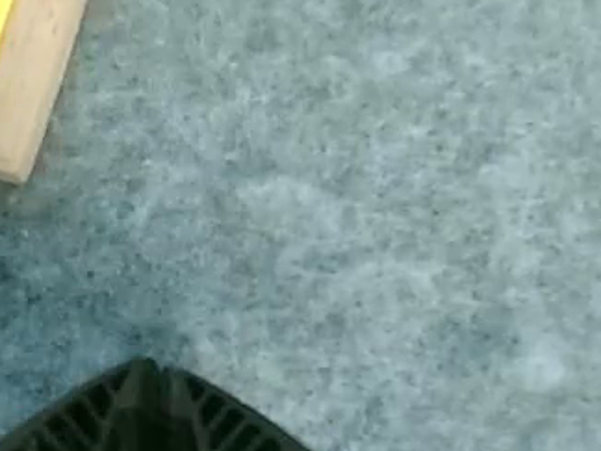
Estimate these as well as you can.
The point at column 407, row 314 is how far from the point at column 594, row 193 (cm)? ~3.7cm
Can you tell how far the point at column 594, row 193 is from the camera (cm)? ~14.4cm
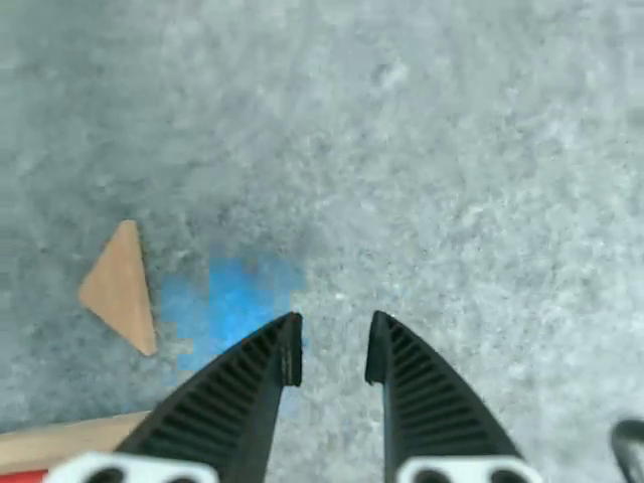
The point at column 383, row 198 is how far from the point at column 526, row 236 (cm)? ~4.9cm
Can you tell how far the point at column 254, row 378 is from the camera (cm)? ~9.8cm
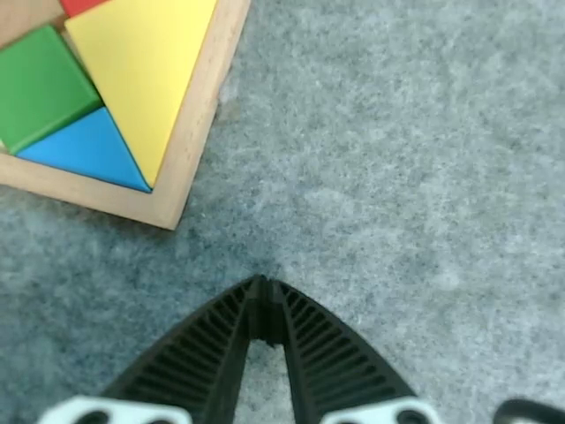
The point at column 259, row 382 is how far from the point at column 295, row 239 (cm)? ~4.7cm
Can you tell how far the point at column 432, row 36 is from the camera (cm)? ~14.8cm
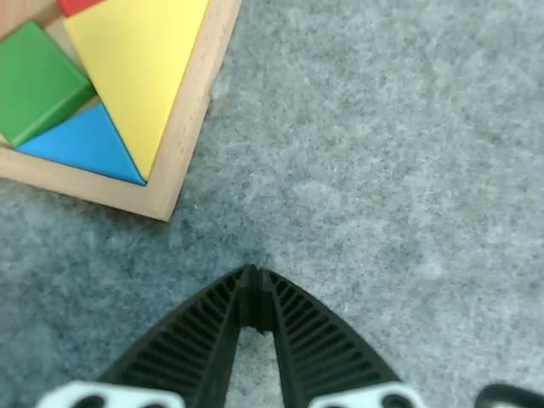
The point at column 326, row 119 is how far from the point at column 90, row 116 (cm)? ~8.2cm
Can you tell how far the point at column 255, row 65 is from the camera (cm)? ~14.4cm
